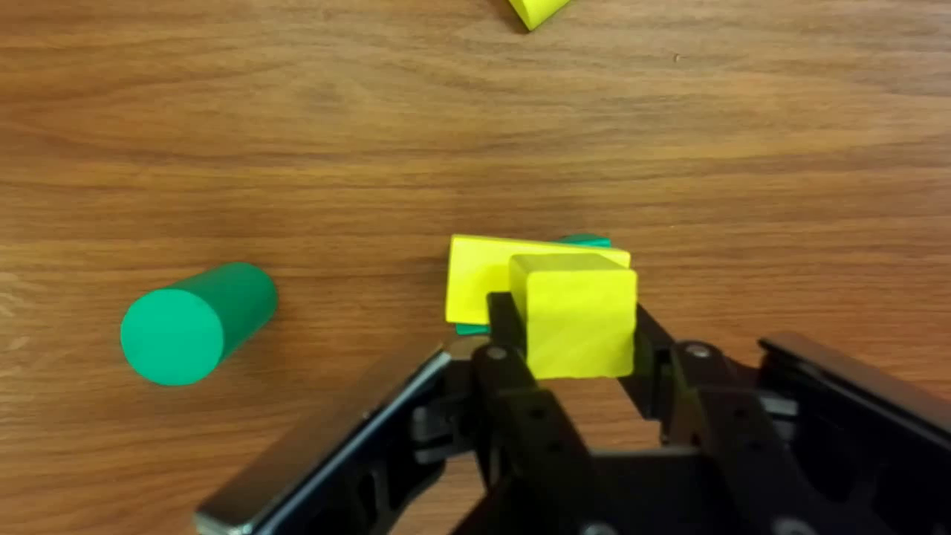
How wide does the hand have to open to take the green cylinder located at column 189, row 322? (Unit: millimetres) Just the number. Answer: 30
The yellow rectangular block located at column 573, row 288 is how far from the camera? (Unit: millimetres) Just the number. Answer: 147
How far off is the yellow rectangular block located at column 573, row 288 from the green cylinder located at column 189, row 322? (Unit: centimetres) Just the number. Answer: 11.6
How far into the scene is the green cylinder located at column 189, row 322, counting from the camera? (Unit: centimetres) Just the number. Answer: 16.6
